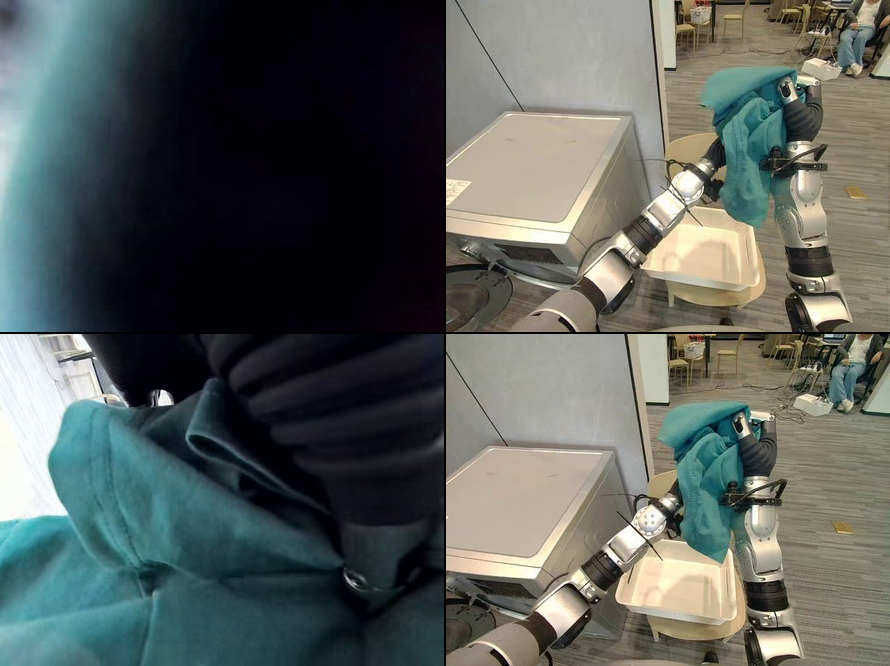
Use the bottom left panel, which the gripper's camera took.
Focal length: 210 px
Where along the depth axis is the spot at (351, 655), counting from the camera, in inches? 3.3
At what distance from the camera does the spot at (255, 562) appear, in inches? 3.3
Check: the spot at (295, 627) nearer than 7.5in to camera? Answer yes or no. Yes
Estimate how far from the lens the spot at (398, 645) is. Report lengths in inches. 3.1
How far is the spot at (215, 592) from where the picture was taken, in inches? 3.4
